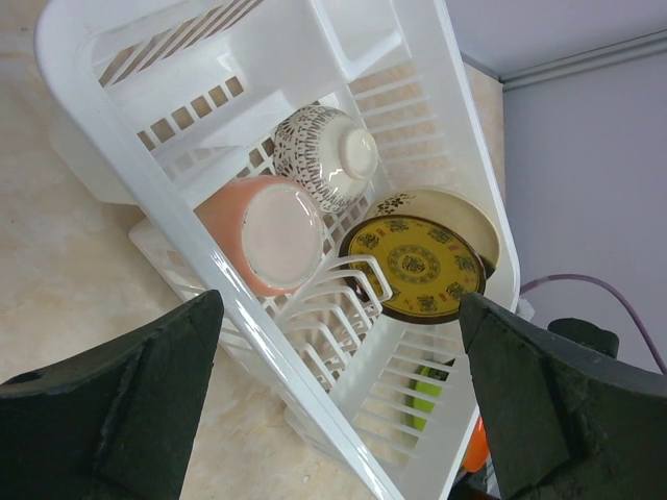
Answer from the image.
Query: Side offset from my fingertips to the brown-yellow plate at pixel (x=431, y=268)?
Result: right: 93 mm
Query: depth of the brown-yellow plate at pixel (x=431, y=268)
Result: roughly 419 mm
